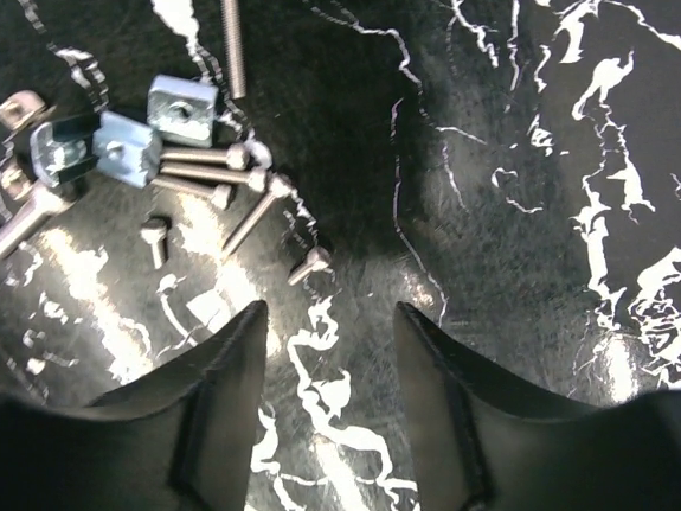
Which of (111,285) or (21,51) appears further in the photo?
(111,285)

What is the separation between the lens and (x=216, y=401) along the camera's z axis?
86 millimetres

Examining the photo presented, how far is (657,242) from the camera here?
170mm

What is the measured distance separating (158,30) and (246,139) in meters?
0.042

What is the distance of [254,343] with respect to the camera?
0.125m

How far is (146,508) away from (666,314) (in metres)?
0.197

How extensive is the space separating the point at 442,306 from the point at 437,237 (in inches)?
1.13

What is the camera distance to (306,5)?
0.453ft

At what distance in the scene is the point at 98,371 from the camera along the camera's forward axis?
19.0 centimetres

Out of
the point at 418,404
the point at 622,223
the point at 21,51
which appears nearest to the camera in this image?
the point at 418,404

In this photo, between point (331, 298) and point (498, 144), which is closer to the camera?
point (498, 144)

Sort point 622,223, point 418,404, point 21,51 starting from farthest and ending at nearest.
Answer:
point 622,223 → point 21,51 → point 418,404

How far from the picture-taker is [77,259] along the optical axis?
0.170m

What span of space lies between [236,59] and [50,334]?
0.431 feet

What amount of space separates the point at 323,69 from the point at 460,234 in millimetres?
74

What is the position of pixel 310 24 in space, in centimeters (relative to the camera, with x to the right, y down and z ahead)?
(-0.9, -7.0, 14.0)

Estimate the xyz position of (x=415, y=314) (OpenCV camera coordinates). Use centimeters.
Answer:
(2.1, 1.7, 13.2)

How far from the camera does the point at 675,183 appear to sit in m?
0.161

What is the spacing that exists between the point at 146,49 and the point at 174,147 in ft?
0.101

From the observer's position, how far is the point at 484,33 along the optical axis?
0.465 ft

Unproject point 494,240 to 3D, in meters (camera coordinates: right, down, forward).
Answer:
(0.056, -0.006, 0.169)

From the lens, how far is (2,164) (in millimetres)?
154
